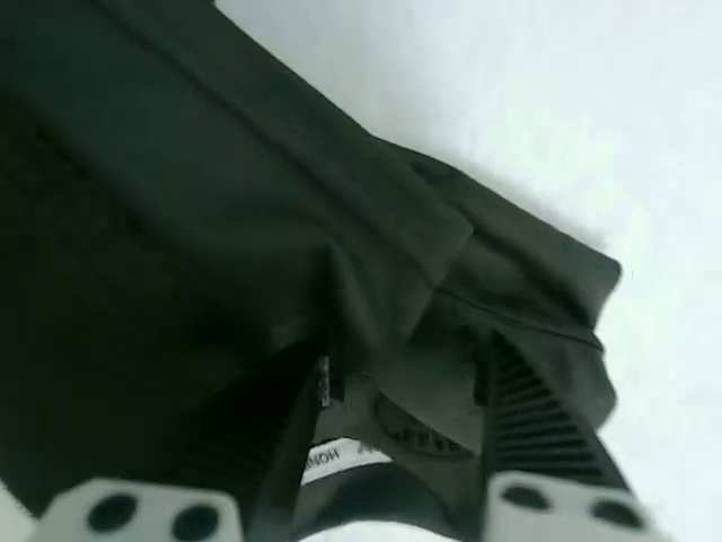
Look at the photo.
Subtracting the depth of point [281, 437] from that of point [234, 73] gives 4 centimetres.
Point [298, 322] is at a depth of 14 centimetres.
Point [367, 343] is at a depth of 14 centimetres.
In camera coordinates, point [19, 59] has a depth of 13 centimetres.
The camera is separated from point [239, 61] by 13 centimetres.
Measured from the camera, point [666, 20] is 13 centimetres away.
